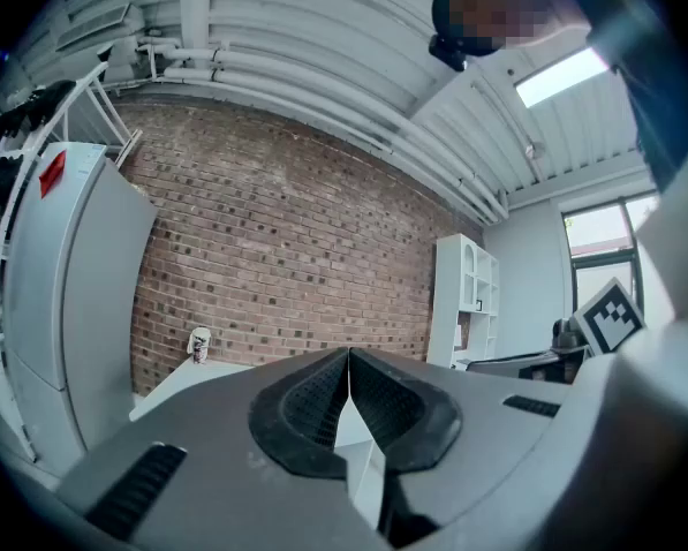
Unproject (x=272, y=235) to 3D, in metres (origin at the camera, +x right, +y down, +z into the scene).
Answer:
(-0.427, -0.235, 0.977)

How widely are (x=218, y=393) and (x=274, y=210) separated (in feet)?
3.620

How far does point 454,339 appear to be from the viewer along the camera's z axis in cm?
118.4

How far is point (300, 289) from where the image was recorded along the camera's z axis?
1.030m

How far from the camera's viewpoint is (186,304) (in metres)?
0.754

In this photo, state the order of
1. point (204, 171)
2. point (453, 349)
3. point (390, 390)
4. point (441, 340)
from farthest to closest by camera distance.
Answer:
point (441, 340) → point (453, 349) → point (204, 171) → point (390, 390)

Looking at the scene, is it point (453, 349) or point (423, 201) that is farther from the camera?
point (423, 201)

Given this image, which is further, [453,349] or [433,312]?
[433,312]

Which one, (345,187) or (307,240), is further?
(345,187)

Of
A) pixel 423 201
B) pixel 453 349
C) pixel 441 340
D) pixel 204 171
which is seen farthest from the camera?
pixel 423 201

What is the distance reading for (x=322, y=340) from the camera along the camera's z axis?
3.496 feet

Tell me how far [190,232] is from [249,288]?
0.476 metres

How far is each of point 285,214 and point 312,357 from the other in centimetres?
107.1

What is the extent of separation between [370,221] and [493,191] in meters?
1.968

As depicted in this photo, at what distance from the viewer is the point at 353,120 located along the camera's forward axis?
39.91 inches

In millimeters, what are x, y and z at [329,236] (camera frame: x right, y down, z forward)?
(-99, -256, 1129)

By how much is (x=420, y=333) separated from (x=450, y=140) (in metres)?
1.850

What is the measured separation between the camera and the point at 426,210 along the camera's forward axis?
159.3 cm

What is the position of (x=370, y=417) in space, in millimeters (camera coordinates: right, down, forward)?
(15, 83, 85)

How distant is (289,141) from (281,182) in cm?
38.1

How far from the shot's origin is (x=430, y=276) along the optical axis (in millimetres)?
1525

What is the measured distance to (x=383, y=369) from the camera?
0.263 ft

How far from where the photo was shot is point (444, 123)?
3.596 ft
